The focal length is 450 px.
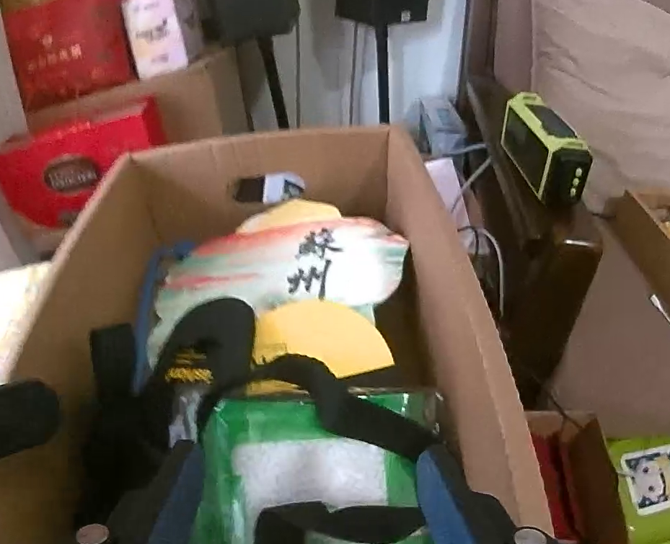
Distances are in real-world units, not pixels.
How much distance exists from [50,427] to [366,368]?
17.1 cm

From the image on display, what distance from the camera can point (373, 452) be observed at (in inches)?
8.01

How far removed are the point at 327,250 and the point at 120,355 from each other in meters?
0.16

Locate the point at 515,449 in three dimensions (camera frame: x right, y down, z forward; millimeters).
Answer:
(66, 61, 141)

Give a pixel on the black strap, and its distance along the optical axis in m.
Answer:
(357, 411), 0.192 m

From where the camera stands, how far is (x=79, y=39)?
59.2 cm

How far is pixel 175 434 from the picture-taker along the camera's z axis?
0.678ft

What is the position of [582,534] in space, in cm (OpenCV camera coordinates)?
(32.6, 32.0, 43.1)

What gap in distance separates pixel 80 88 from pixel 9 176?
200 millimetres

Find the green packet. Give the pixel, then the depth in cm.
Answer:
(316,468), 19.5 cm

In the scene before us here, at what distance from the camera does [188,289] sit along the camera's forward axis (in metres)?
0.33

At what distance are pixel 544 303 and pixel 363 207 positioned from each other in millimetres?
249

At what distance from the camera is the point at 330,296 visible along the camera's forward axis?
0.29m

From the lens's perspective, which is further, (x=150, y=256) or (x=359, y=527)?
(x=150, y=256)

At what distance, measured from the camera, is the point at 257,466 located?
19.6cm

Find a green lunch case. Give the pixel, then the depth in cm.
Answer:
(658,483), 47.9 cm

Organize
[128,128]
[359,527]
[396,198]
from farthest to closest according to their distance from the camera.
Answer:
[128,128], [396,198], [359,527]

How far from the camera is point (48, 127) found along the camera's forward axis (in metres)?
0.63

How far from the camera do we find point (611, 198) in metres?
0.71

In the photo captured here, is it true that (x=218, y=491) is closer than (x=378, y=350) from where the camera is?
Yes
